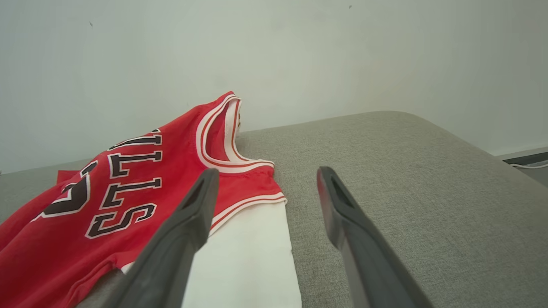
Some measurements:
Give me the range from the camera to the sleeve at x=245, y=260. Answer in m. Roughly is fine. 0.21 metres.
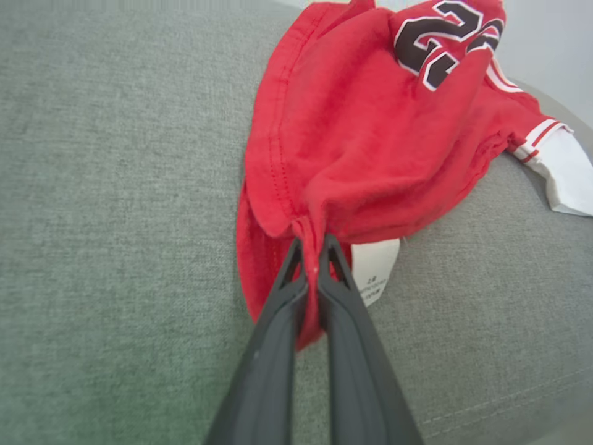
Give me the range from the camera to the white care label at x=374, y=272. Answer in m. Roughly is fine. 0.12 metres.
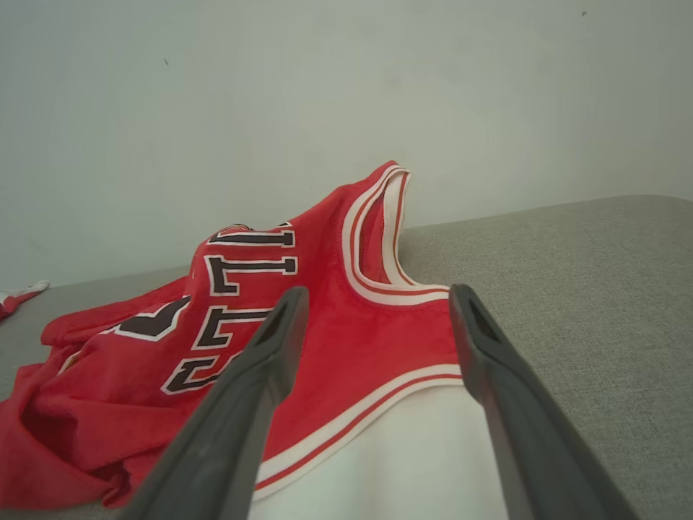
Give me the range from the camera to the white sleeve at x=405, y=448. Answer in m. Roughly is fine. 0.17 metres.
